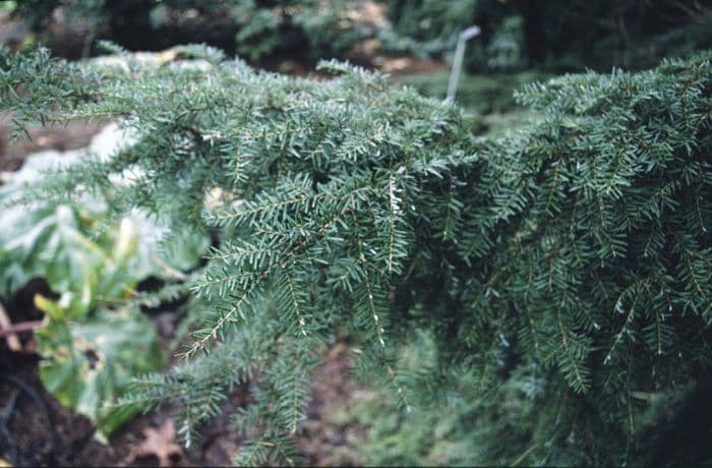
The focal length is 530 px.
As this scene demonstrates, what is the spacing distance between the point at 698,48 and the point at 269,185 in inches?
64.3

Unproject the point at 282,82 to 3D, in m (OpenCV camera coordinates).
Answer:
(-0.16, -0.33, 1.15)

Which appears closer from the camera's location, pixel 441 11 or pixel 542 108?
pixel 542 108

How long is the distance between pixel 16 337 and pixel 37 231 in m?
0.51

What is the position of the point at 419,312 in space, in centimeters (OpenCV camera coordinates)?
(16, 19, 130)

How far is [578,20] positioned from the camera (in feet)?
8.66

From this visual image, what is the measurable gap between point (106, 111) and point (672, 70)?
3.56ft

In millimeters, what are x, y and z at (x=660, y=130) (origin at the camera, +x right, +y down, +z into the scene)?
(542, -184, 936)

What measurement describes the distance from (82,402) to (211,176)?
1357 millimetres

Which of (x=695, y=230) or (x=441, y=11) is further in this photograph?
(x=441, y=11)

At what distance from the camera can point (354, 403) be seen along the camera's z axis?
235 centimetres

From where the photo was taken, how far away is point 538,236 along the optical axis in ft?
3.49

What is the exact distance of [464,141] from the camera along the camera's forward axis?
108cm

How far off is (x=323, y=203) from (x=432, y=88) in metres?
2.76

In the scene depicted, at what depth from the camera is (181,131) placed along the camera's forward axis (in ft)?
3.62

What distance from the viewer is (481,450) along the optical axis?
1637 millimetres

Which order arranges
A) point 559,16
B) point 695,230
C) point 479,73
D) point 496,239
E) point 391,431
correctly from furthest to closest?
point 479,73 > point 559,16 > point 391,431 > point 496,239 > point 695,230

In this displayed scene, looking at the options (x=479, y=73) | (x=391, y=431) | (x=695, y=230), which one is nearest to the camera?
(x=695, y=230)

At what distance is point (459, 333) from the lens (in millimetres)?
1188

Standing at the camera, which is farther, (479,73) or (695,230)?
(479,73)

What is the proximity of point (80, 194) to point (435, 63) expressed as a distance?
4.40 m

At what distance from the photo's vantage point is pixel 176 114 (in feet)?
3.33

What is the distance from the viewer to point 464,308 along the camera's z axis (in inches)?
46.7
